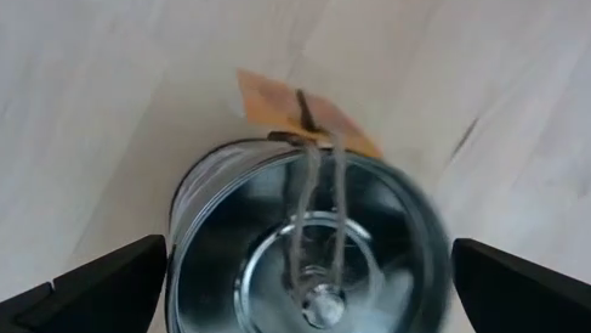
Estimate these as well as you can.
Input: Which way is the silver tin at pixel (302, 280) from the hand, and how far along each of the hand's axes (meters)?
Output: 0.001 meters to the left / 0.005 meters down / 0.006 meters back
